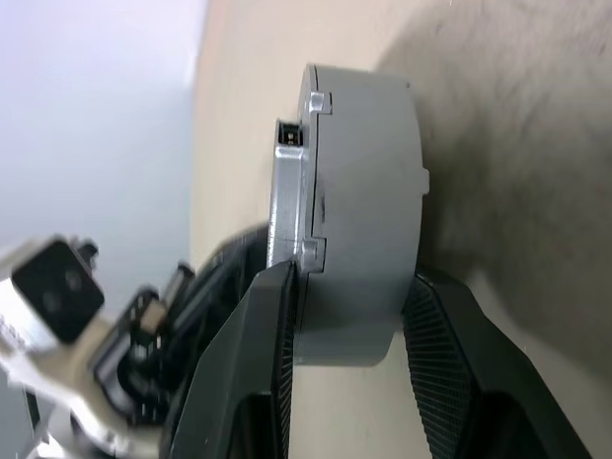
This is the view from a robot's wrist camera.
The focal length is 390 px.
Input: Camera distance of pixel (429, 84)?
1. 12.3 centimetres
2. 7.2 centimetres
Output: 1
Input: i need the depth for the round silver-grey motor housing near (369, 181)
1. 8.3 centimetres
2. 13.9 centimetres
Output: 1
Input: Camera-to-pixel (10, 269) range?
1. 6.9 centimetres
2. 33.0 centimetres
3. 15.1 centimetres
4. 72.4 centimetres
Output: 3
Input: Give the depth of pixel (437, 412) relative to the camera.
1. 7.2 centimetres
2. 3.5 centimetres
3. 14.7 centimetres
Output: 1
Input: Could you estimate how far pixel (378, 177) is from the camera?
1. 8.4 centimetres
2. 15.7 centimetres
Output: 1
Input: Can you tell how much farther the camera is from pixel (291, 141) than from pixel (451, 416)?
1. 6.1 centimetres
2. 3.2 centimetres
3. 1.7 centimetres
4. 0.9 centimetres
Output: 2
